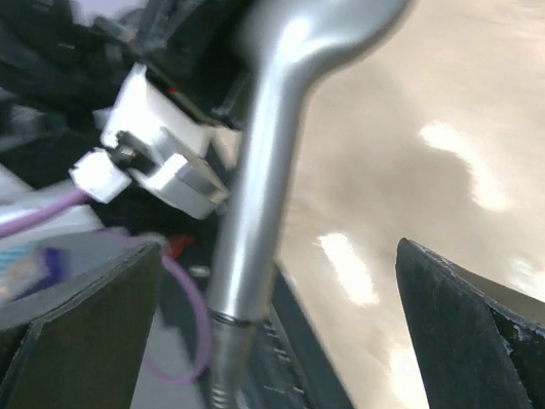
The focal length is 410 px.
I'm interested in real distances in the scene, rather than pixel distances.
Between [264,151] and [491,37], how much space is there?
30.1cm

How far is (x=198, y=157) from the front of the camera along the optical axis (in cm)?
24.0

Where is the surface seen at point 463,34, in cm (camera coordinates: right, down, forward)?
(18.9, -16.9, 39.1)

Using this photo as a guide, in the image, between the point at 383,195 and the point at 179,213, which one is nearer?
the point at 383,195

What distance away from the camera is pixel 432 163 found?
1.236 ft

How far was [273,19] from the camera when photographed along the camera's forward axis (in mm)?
214

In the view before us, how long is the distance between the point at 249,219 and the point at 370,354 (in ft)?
0.73

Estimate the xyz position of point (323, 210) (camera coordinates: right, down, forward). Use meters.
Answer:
(0.054, 0.006, 0.421)

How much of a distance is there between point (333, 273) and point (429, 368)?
0.29m

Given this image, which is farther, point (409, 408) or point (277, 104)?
point (409, 408)

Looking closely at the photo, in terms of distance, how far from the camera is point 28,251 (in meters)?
0.59

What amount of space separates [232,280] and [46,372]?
0.13 m

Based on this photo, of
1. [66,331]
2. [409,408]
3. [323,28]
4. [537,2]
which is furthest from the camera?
[537,2]

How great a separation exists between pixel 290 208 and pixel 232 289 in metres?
0.24

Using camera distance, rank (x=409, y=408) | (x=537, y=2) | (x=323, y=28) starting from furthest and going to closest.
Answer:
(x=537, y=2) → (x=409, y=408) → (x=323, y=28)

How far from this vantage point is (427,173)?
377 mm

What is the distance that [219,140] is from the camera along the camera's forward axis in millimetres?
516

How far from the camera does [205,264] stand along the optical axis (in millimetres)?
470

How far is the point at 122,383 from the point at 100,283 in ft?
0.11

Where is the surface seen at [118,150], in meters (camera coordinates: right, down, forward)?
(-0.077, -0.027, 0.203)

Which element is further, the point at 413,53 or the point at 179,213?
the point at 179,213

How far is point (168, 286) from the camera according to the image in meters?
0.49

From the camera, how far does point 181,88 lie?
0.23m
